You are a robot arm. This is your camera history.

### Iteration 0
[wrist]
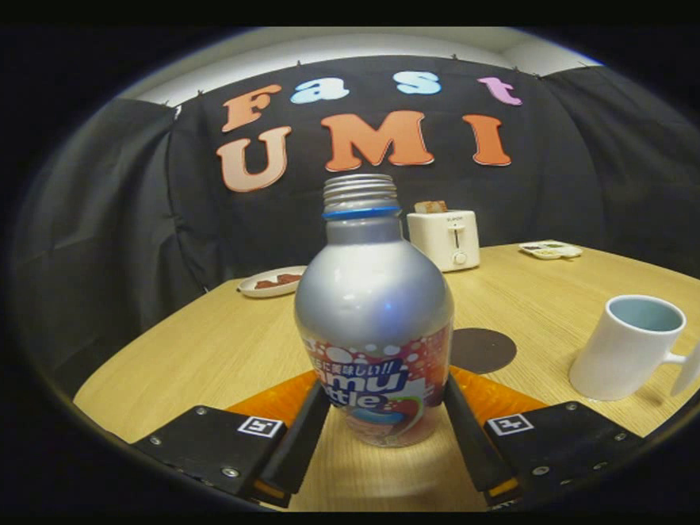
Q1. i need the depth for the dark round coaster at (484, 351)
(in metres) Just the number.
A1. 0.194

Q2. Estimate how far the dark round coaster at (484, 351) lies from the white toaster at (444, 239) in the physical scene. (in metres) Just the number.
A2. 0.332

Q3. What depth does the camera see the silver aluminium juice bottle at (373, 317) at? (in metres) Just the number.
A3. 0.078

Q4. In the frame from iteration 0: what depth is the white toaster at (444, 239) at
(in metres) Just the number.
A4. 0.471


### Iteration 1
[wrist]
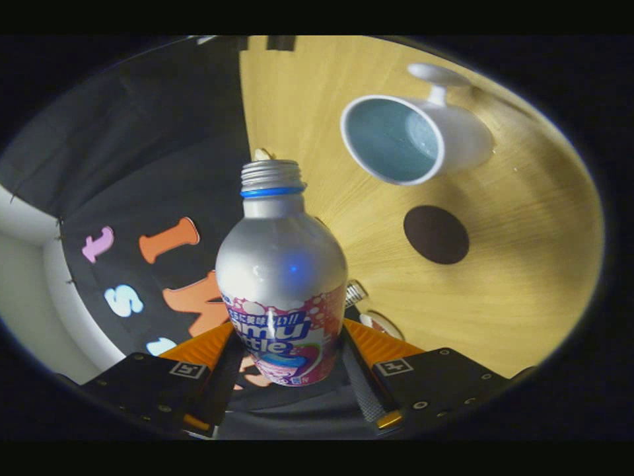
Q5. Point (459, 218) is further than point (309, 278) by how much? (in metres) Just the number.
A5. 0.133

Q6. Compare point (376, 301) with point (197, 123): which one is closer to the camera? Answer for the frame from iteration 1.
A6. point (376, 301)

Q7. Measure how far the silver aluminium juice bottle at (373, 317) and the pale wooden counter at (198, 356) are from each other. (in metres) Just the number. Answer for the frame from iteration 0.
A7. 0.309

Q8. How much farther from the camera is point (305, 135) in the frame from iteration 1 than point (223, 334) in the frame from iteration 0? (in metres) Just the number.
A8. 0.066

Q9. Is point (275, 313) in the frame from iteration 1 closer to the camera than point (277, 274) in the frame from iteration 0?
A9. yes

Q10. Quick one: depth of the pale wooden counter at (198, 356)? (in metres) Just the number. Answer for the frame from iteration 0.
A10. 0.252

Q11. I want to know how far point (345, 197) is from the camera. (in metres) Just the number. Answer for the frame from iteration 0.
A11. 0.088

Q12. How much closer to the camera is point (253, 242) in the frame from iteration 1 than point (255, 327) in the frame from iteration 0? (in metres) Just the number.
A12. 0.257

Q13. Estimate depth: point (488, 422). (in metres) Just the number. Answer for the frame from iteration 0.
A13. 0.052

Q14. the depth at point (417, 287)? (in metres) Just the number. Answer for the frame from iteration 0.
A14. 0.083

